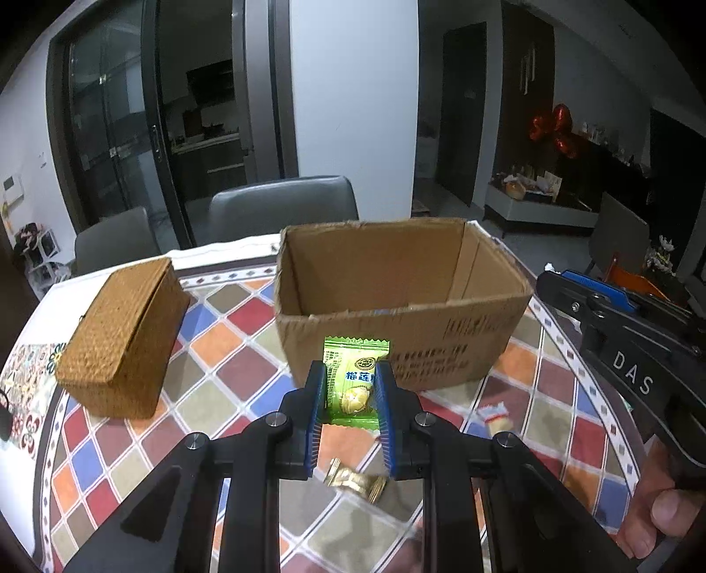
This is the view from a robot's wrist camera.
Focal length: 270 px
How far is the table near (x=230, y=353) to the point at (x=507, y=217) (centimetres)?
230.7 cm.

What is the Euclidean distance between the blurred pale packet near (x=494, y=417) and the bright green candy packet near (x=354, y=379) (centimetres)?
24.3 cm.

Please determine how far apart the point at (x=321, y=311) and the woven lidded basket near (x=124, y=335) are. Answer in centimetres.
27.7 cm.

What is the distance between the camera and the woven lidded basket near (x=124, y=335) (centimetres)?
25.1 cm.

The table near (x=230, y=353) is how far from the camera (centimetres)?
35.2 cm.

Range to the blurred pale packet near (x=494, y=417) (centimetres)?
25.9 cm.

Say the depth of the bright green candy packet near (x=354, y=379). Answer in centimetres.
11.0 cm.

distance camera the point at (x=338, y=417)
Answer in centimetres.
10.5 cm.

